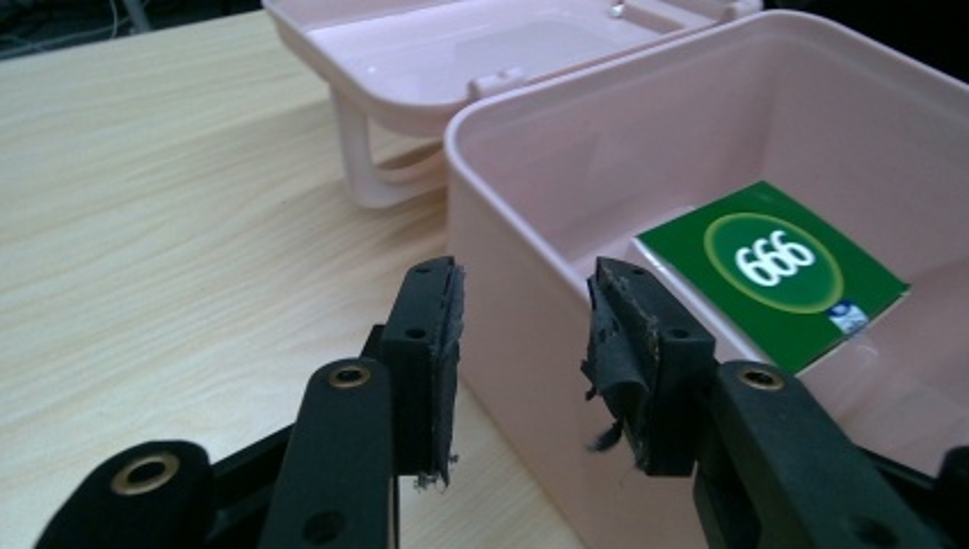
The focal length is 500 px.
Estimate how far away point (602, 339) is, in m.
0.091
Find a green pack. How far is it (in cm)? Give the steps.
Location: (791, 280)
Edges: (709, 205), (850, 333)
Size in the image = √((850 − 709)² + (333 − 205)²) = 190 px
Actual size ≈ 7.2 cm
Depth = focal length × actual size / size in the image = 500 × 7.2 / 190 = 18.9 cm
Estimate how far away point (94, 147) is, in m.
0.315
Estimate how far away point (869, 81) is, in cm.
22.7
